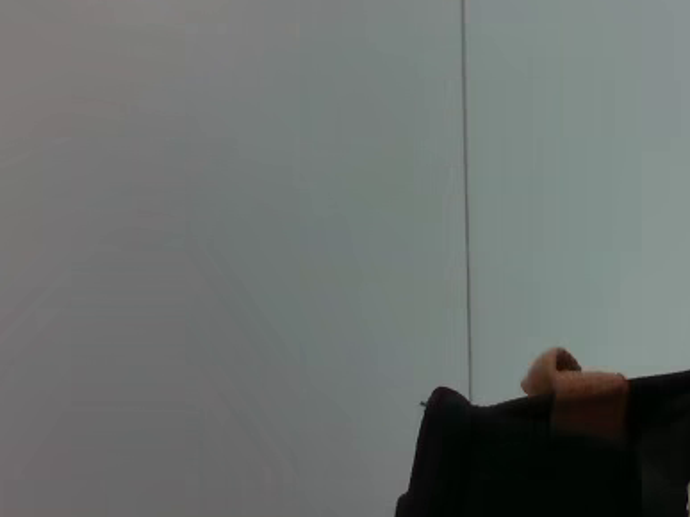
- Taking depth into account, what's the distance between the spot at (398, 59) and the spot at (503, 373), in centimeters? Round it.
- About 22 centimeters, straight-line.
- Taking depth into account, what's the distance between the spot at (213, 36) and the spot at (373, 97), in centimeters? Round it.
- About 11 centimeters, straight-line.
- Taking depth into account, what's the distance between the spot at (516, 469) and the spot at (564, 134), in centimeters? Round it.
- About 48 centimeters, straight-line.
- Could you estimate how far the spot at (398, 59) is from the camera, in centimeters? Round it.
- Close to 58 centimeters.
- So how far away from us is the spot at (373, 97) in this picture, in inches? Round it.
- Roughly 23 inches from the viewpoint.
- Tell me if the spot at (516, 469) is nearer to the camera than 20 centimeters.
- No
